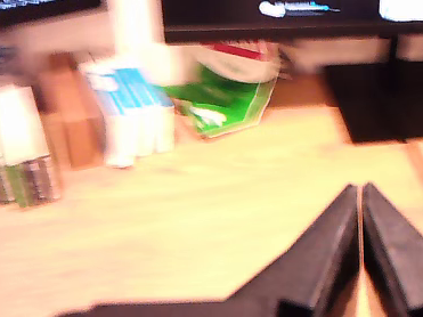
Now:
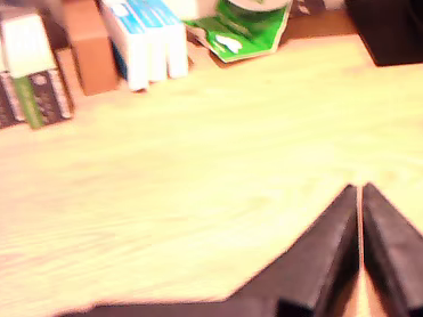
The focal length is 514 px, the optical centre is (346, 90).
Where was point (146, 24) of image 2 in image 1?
[134, 103]
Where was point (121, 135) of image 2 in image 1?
[108, 220]
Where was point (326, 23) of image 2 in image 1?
[303, 90]
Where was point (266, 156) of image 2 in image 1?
[247, 249]
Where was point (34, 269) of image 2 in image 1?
out of view
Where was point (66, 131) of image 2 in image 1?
[54, 214]
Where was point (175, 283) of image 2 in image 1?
out of view
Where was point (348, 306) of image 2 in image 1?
on the gripper
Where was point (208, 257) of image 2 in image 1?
out of view
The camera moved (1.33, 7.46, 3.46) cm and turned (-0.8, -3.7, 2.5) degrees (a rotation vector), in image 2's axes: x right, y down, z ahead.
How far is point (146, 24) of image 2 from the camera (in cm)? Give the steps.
Match in image 1: (134, 103)
Lens distortion: small
With the camera's turn undone = (134, 103) rotated by (0.8, 3.7, -2.5) degrees = (173, 104)
Disparity in y = 104 - 24 = 80 px
Pixels from centre = 104 - 90 = 14 px
Depth = (focal length × move down - pixels from centre × move ahead) / disparity = (514 × 7.46 - 14 × 3.46) / 80 = (3834.44 - 48.44) / 80 = 3786 / 80 = 47.3 cm
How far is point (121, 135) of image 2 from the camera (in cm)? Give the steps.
Match in image 1: (108, 220)
Lens distortion: small
With the camera's turn undone = (108, 220) rotated by (0.8, 3.7, -2.5) degrees = (153, 218)
Disparity in y = 218 - 135 = 83 px
Pixels from centre = 218 - 90 = 128 px
Depth = (focal length × move down - pixels from centre × move ahead) / disparity = (514 × 7.46 - 128 × 3.46) / 83 = (3834.44 - 442.88) / 83 = 3391.56 / 83 = 40.9 cm
